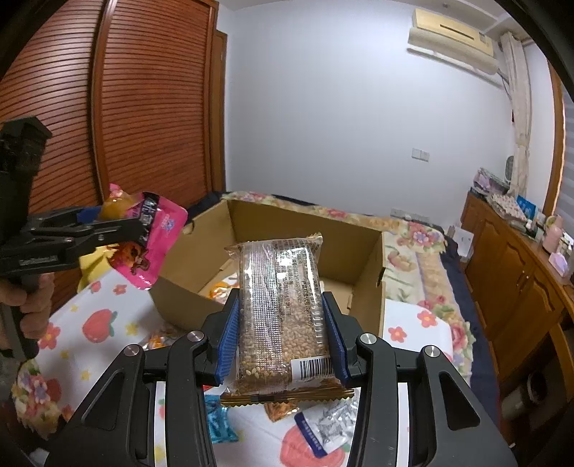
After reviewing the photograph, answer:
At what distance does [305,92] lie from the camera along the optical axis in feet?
5.515

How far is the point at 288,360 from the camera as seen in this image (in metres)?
0.083

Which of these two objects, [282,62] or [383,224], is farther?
[282,62]

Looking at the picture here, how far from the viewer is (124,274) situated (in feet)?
0.488

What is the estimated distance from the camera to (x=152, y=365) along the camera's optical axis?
6.2 cm

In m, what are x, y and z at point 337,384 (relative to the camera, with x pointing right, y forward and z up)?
(0.027, 0.086, -0.069)

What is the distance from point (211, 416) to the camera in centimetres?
17.8

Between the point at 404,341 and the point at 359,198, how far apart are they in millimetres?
1885

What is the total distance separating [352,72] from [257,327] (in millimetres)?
2095

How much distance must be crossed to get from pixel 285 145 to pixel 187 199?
1233 mm

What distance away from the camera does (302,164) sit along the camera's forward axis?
2047mm

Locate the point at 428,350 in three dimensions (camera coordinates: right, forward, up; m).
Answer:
(0.055, 0.061, -0.042)

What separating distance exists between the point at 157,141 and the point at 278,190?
1.528 meters

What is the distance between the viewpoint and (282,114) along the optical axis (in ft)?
6.110

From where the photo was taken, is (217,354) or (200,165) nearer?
(217,354)

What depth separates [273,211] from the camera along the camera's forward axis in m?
0.406

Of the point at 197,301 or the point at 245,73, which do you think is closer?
the point at 197,301

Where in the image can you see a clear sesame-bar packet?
[283,309]
